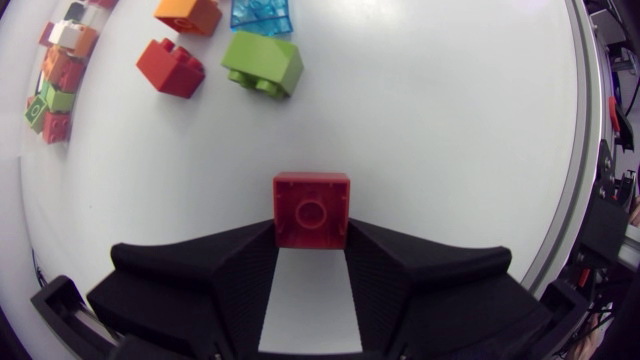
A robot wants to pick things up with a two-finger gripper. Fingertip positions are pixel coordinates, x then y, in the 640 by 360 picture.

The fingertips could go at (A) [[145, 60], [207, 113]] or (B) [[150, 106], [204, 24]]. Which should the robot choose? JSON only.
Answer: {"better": "A", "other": "blocked"}

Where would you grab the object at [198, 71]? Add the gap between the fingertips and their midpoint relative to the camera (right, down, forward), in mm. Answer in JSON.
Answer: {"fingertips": [[167, 100], [202, 47]], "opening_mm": 40, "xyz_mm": [-78, -55, 117]}

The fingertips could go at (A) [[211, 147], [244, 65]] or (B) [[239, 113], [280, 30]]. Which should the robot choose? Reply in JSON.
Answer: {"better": "B", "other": "finger_hits_object"}

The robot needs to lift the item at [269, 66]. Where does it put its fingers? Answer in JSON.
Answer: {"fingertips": [[251, 113], [285, 36]]}

